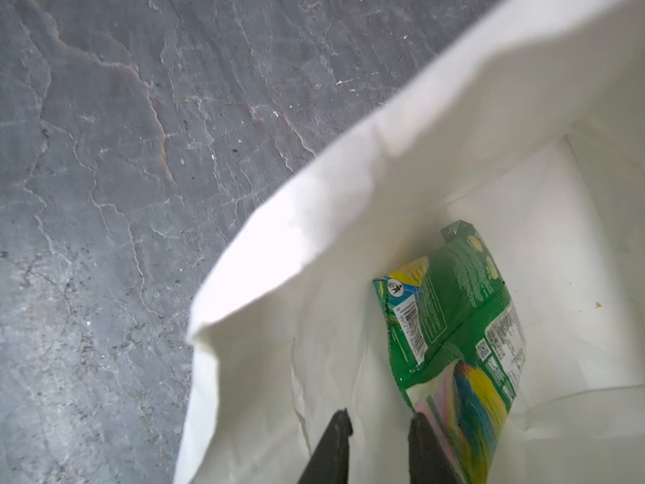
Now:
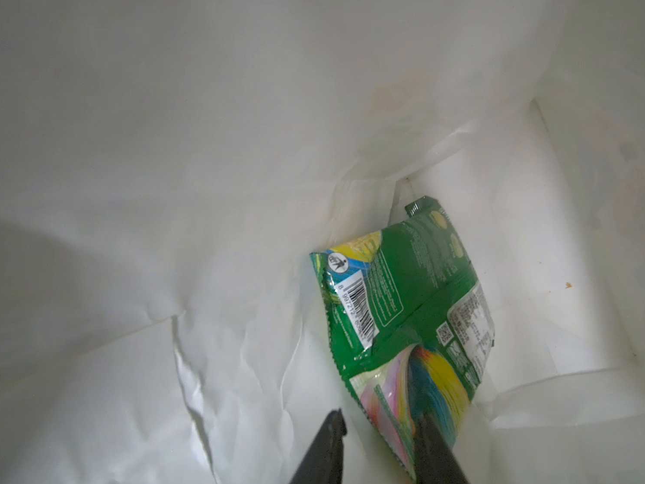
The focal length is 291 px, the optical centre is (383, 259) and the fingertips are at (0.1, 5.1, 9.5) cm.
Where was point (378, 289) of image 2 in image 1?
[426, 309]
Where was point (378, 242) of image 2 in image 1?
[425, 267]
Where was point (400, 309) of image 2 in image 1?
[444, 327]
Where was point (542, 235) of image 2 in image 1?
[572, 257]
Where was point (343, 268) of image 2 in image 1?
[399, 292]
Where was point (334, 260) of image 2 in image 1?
[392, 286]
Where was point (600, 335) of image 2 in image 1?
[629, 355]
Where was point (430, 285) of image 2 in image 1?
[469, 305]
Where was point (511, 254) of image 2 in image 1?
[540, 276]
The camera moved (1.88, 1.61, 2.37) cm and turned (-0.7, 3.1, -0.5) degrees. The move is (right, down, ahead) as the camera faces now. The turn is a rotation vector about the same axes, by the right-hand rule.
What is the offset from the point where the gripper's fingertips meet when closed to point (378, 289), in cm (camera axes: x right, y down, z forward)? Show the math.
Same point in image 1: (426, 309)
Lens distortion: small
With the camera's turn undone = (426, 309) rotated by (0.7, -3.1, 0.5) degrees = (410, 305)
Parallax in x = 410 − 378 = 32 px
Pixels from centre = 410 − 383 = 27 px
Depth = (focal length × move right − pixels from centre × move ahead) ÷ parallax = (291 × 1.88 − 27 × 2.37) ÷ 32 = (547.08 − 63.99) ÷ 32 = 483.09 ÷ 32 = 15.1 cm
Right of the camera = (x − centre x) × depth ÷ focal length = (378 − 383) × 15.1 ÷ 291 = -0.3 cm
Down from the camera = (y − centre y) × depth ÷ focal length = (289 − 259) × 15.1 ÷ 291 = 1.6 cm
From the fingertips = (right, down, depth) − fingertips = (-0.3, 1.6, 15.1) − (0.1, 5.1, 9.5) = (-0.4, -3.5, 5.6) cm
Between the fingers? no
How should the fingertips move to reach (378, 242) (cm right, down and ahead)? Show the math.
Same point in image 1: (425, 267)
Lens distortion: small
With the camera's turn undone = (425, 267) rotated by (0.7, -3.1, 0.5) degrees = (409, 264)
Parallax in x = 409 − 378 = 31 px
Pixels from centre = 409 − 383 = 26 px
Depth = (focal length × move right − pixels from centre × move ahead) ÷ parallax = (291 × 1.88 − 26 × 2.37) ÷ 31 = (547.08 − 61.62) ÷ 31 = 485.46 ÷ 31 = 15.7 cm
Right of the camera = (x − centre x) × depth ÷ focal length = (378 − 383) × 15.7 ÷ 291 = -0.3 cm
Down from the camera = (y − centre y) × depth ÷ focal length = (242 − 259) × 15.7 ÷ 291 = -0.9 cm
From the fingertips = (right, down, depth) − fingertips = (-0.3, -0.9, 15.7) − (0.1, 5.1, 9.5) = (-0.4, -6.0, 6.2) cm
Between the fingers? no
